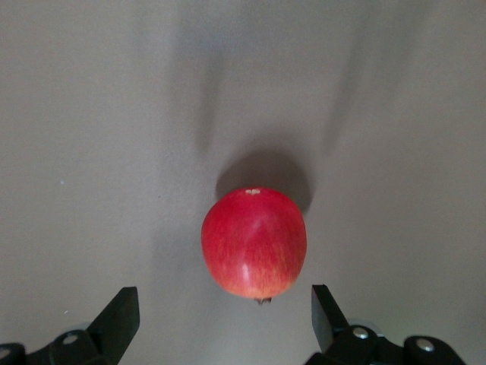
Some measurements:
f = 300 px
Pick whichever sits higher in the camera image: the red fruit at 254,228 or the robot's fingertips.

the red fruit at 254,228

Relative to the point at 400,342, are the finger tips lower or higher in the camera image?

higher

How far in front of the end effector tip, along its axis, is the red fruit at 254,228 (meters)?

0.021 m

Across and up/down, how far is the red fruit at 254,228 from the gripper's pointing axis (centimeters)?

right: 1.7 cm / up: 3.0 cm

